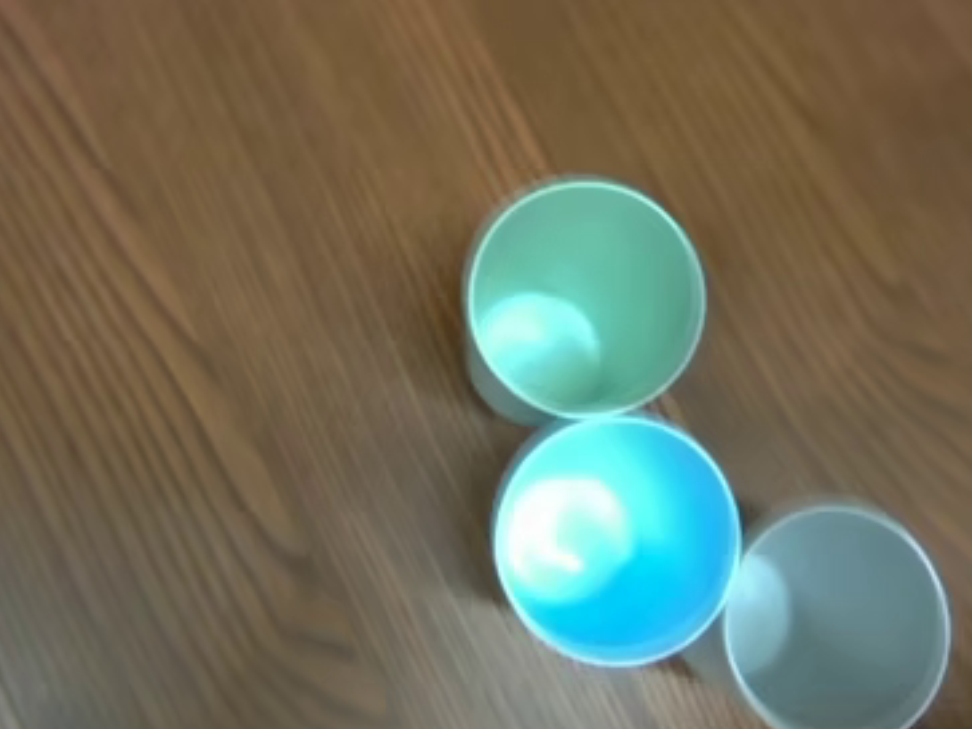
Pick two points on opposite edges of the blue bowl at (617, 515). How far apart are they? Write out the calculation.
Physical span ≈ 7.7 cm
Opposite edges: (617, 416), (617, 666)
Span in pixels = 666 − 416 = 250 px
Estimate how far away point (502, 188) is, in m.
0.361
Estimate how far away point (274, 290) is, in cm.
34.4
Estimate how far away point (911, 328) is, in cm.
38.0
